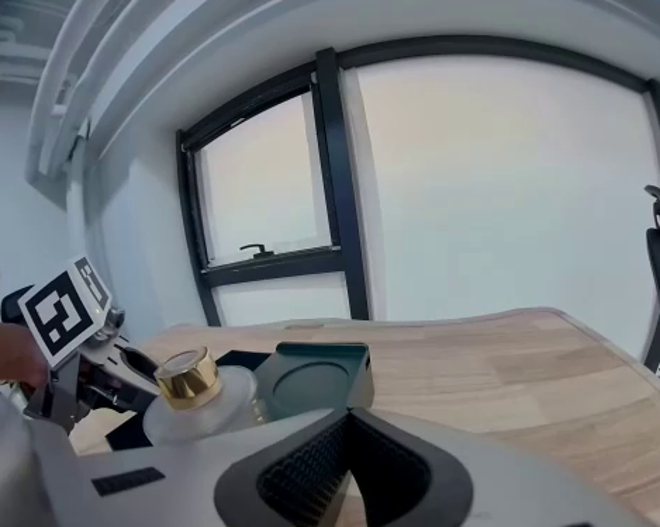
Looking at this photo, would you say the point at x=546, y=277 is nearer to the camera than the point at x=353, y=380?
No.
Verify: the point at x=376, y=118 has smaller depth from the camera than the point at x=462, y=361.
No.
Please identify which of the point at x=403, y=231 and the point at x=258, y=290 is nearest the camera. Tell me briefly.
The point at x=403, y=231.
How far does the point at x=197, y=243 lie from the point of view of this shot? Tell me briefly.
About 42.6in.
